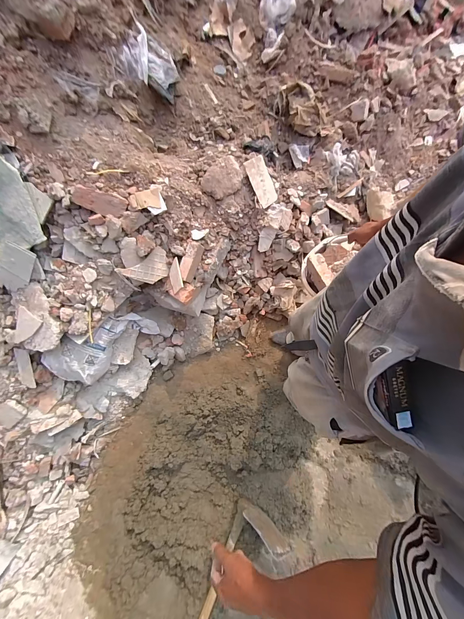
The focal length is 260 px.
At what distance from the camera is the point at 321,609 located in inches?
10.95

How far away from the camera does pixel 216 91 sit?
115.6 centimetres

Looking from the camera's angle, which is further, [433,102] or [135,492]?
[433,102]

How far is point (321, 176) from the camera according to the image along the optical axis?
1.22 metres

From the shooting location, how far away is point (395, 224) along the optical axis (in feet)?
0.95

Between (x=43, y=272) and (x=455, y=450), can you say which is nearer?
(x=455, y=450)

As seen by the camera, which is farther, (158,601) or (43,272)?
(158,601)

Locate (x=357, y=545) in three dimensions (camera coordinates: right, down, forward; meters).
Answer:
(0.536, 1.006, 1.090)

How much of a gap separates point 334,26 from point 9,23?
1384 mm

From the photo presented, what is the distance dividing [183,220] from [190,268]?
0.603 feet

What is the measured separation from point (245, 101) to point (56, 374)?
148.0 centimetres

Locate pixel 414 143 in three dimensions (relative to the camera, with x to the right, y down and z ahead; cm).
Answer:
(96.5, -87.7, 134.8)

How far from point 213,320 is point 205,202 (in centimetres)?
53.0

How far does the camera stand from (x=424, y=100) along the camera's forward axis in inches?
53.28

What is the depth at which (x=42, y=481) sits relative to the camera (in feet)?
3.74

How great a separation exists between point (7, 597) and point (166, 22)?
7.996 ft

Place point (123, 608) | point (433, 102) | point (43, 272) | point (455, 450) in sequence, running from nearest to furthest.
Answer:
1. point (455, 450)
2. point (43, 272)
3. point (123, 608)
4. point (433, 102)

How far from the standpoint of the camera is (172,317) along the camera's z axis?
1.23m

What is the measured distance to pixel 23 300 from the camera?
923 millimetres

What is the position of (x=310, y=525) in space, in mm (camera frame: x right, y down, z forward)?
(347, 953, 1128)

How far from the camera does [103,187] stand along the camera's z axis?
88.7 cm

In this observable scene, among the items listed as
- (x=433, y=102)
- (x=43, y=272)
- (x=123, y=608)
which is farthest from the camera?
(x=433, y=102)

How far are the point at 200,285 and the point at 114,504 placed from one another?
109.3 centimetres
